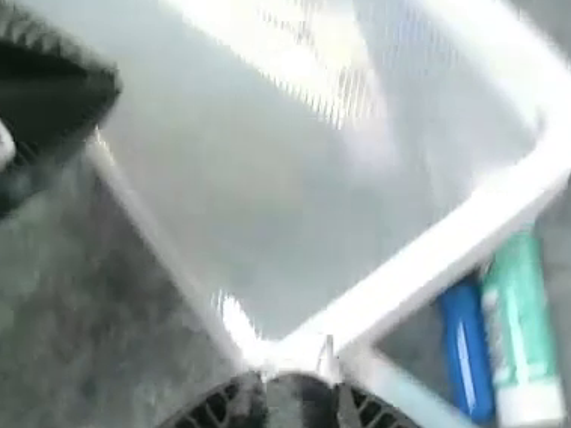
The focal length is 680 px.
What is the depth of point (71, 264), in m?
0.227
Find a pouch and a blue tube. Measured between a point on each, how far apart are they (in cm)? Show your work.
Pouch: pixel (448, 122), depth ≈ 23.3 cm
Blue tube: pixel (463, 351), depth ≈ 21.7 cm
Difference across the image ≈ 7.7 cm
Depth difference = 23.3 − 21.7 = 1.6 cm
Straight-line distance = √(difference across the image² + depth difference²) = √(7.7² + 1.6²) = 7.9 cm
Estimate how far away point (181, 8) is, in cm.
25.7
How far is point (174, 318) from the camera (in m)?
0.223
